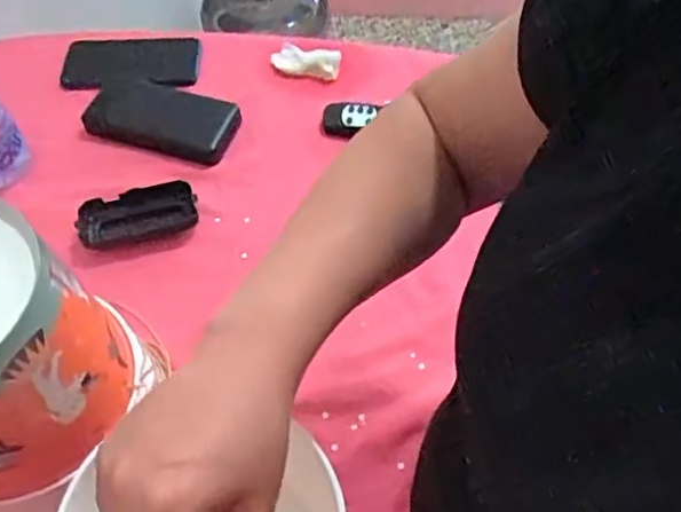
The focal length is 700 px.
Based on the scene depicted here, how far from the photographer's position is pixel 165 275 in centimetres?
64.4

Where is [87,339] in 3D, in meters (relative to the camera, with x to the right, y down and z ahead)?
(-0.154, 0.051, 0.424)

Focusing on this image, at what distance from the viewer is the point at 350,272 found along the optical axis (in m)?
0.350

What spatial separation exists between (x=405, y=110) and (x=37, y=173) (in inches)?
17.90

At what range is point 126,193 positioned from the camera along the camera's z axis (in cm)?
66.5

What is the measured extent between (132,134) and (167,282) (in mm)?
209

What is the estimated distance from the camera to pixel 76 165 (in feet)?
2.308

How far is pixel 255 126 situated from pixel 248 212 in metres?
0.106

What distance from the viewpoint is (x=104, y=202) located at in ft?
2.184

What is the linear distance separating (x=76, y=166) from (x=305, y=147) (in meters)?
0.231

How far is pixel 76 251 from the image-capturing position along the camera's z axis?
640 mm

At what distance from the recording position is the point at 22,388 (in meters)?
0.379

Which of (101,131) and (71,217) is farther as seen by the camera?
(101,131)

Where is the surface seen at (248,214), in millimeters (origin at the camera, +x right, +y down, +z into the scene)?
(-89, -40, 678)

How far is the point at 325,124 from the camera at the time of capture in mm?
718

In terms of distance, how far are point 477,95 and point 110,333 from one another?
0.272m

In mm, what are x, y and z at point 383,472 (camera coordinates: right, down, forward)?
(33, 165, 535)

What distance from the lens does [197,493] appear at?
26.7 centimetres

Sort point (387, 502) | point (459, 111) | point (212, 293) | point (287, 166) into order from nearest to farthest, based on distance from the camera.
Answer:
1. point (459, 111)
2. point (387, 502)
3. point (212, 293)
4. point (287, 166)

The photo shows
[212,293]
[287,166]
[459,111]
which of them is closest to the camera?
[459,111]

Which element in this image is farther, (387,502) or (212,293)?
(212,293)

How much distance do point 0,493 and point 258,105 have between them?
1.501ft

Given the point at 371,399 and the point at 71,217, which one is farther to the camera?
the point at 71,217
